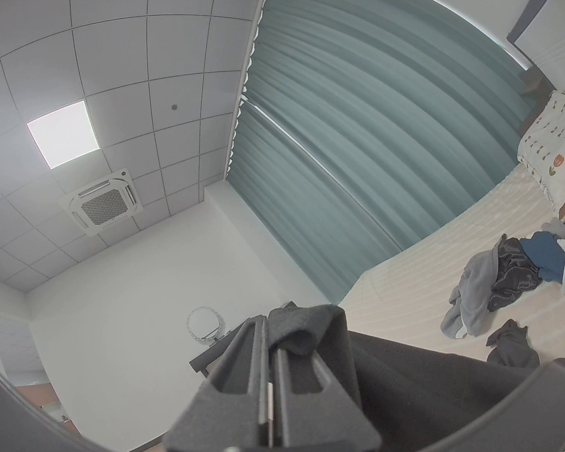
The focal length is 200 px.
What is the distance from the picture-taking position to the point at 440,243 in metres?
1.014

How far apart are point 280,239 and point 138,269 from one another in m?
2.339

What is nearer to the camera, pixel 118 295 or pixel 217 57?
pixel 217 57

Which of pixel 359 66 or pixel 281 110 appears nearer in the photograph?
pixel 359 66

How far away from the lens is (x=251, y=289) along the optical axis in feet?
10.197

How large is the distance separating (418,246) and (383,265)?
37.5 centimetres

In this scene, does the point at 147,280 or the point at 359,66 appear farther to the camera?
the point at 147,280

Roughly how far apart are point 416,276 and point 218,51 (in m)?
2.546

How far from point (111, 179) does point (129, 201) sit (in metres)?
0.513

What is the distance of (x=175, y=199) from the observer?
9.852 feet

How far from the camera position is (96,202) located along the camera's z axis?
184.7 cm

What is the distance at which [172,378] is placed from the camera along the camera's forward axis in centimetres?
213.0

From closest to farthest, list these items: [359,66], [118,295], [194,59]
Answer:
[359,66] → [194,59] → [118,295]

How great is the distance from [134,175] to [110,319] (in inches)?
83.93

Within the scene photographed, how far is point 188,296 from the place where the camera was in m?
2.747

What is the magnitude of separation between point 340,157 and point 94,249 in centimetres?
367.3

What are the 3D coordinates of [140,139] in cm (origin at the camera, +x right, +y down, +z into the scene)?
(-155.2, -93.9, 175.6)

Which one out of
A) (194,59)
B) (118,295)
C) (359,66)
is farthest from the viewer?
(118,295)

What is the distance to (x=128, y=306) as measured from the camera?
2.352 metres

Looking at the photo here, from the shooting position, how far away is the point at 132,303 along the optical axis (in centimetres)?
240.1

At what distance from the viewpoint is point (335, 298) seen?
292.5cm

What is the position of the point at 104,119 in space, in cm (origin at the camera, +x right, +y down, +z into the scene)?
(-164.6, -98.1, 128.2)

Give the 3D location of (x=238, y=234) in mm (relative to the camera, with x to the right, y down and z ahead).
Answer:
(-709, 141, 3162)
